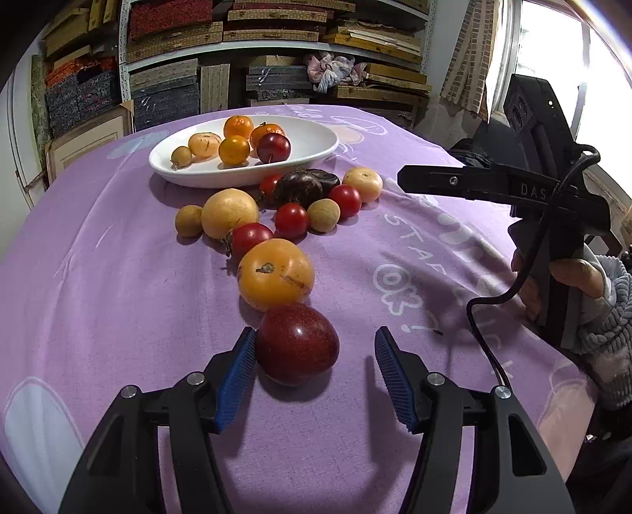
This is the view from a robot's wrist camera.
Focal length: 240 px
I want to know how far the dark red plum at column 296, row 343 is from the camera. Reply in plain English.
That's 9.3 centimeters.
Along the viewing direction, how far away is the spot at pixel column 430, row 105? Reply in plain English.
About 134.0 centimeters.
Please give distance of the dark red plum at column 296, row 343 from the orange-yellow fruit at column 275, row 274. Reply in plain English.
Roughly 4.2 centimeters in a straight line.
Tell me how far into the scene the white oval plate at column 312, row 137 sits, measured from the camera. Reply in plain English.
The white oval plate at column 312, row 137 sits about 32.4 centimeters away.
